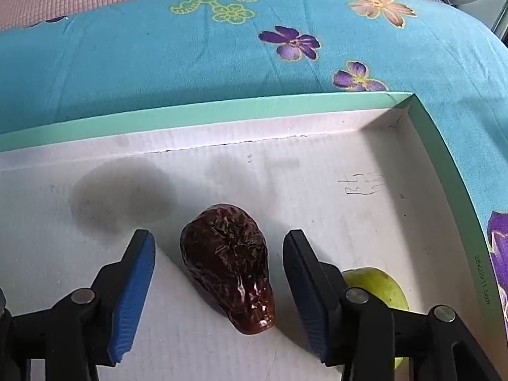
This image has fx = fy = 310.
I'd like to know the width of the wrinkled dark-red date.
[1] 3.0 cm
[2] 0.7 cm
[3] 1.5 cm
Answer: 1
I want to know how far the wrinkled dark-red date is from the camera.
[1] 19.3 cm
[2] 59.0 cm
[3] 33.7 cm
[4] 11.0 cm
Answer: 4
